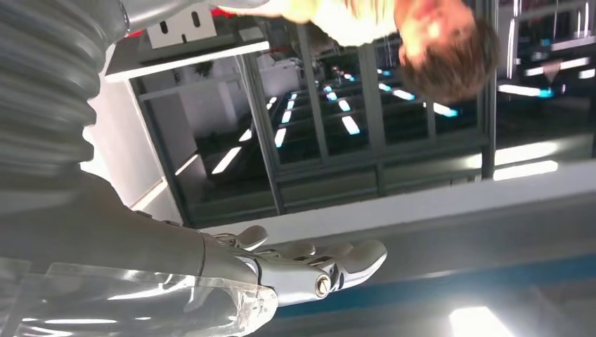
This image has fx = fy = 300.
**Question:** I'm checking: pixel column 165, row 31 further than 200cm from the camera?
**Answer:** No

